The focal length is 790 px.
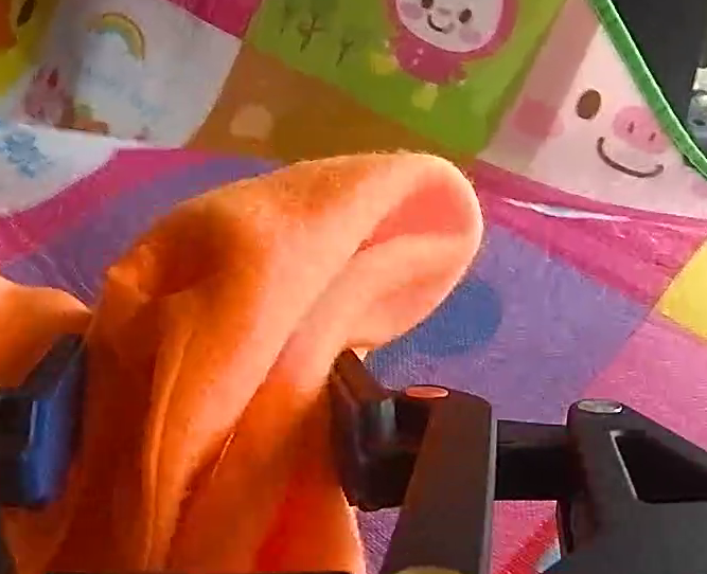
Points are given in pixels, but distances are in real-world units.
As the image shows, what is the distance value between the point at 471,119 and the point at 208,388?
44.4 cm

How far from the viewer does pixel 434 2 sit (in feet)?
1.659

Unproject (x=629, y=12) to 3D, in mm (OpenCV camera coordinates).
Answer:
(411, -374, 1044)

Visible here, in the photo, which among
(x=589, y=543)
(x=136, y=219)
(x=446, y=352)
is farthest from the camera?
(x=136, y=219)

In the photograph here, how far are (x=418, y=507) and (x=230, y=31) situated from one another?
1.682ft

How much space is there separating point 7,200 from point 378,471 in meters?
0.265

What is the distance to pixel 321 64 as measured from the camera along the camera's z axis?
53.5 cm

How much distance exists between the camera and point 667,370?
25.3cm

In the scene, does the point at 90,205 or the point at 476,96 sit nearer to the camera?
the point at 90,205

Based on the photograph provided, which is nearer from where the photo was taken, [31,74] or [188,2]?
[188,2]

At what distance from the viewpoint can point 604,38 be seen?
0.503 m

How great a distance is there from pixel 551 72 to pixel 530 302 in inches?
11.51

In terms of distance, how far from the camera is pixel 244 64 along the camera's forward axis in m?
0.545

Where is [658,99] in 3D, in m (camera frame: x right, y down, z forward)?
(0.214, -0.120, 0.507)

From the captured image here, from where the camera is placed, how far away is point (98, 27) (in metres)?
0.565

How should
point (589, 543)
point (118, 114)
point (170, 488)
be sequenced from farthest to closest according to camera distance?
point (118, 114), point (170, 488), point (589, 543)

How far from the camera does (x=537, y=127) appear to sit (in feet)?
1.708

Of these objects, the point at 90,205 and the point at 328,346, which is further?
the point at 90,205

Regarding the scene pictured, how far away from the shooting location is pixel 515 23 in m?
0.507

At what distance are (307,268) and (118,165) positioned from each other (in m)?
0.226

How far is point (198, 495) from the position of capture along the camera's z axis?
0.388 feet

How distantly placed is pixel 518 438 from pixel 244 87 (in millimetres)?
493

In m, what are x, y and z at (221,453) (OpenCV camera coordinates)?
(-0.020, 0.026, 0.121)
